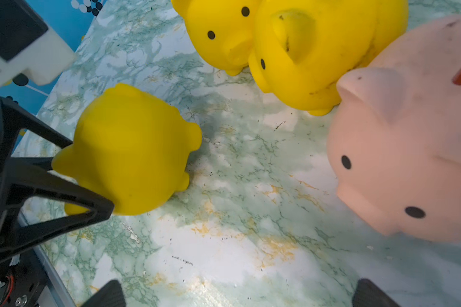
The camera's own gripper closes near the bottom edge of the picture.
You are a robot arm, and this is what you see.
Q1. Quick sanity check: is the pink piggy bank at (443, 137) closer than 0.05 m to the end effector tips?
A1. Nope

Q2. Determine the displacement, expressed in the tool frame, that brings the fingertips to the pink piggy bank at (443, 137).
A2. 0.084 m right; 0.052 m up; 0.027 m forward

